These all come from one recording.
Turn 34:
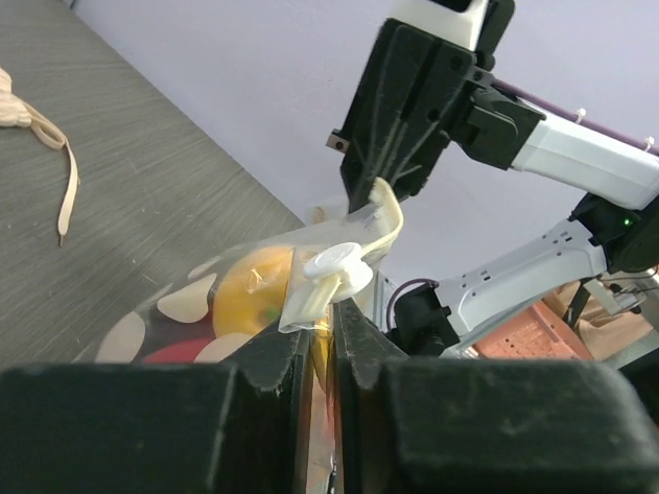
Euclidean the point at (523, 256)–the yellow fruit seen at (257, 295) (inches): 17.3
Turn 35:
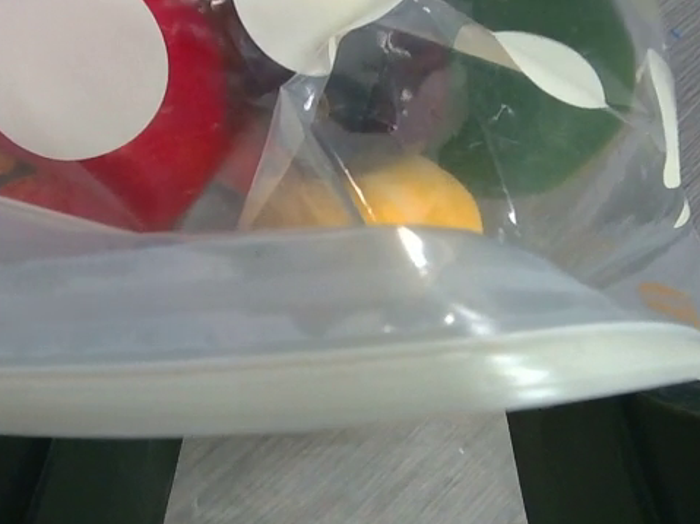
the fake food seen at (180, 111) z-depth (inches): 3.8
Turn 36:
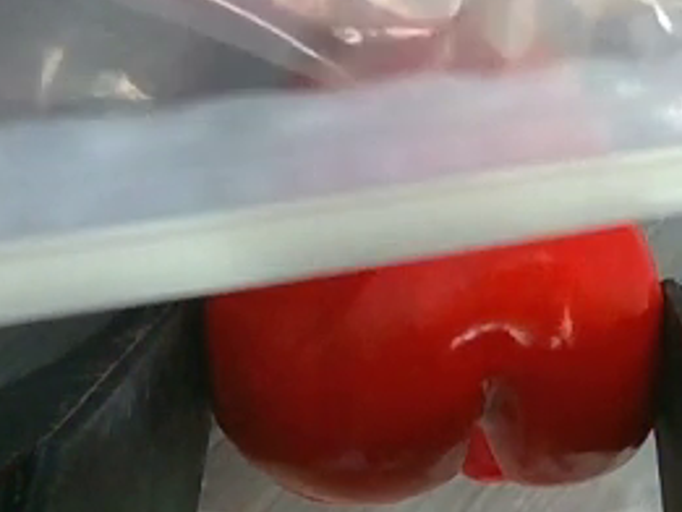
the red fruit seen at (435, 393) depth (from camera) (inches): 4.6
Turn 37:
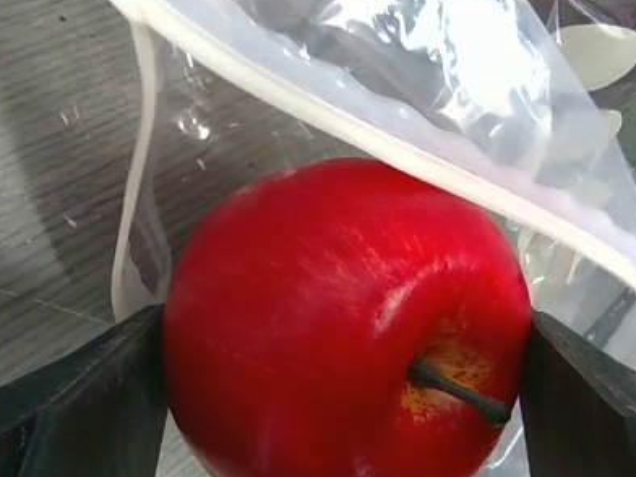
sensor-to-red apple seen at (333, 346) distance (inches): 4.0
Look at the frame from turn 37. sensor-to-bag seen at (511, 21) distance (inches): 5.8
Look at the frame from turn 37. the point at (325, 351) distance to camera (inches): 4.0
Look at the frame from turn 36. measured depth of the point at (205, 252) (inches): 3.3
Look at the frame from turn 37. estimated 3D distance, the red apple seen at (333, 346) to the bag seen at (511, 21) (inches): 3.7
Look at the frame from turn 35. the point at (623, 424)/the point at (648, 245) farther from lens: point at (648, 245)
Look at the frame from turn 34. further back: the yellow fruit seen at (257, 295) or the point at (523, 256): point at (523, 256)
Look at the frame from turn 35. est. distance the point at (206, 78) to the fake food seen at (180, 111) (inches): 0.3
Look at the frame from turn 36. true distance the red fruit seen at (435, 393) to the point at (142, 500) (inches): 1.3
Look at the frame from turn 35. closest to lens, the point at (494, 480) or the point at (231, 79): point at (231, 79)
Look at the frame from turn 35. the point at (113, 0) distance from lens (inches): 3.7
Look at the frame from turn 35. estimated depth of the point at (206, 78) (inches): 3.8
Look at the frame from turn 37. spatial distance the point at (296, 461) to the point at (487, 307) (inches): 1.7
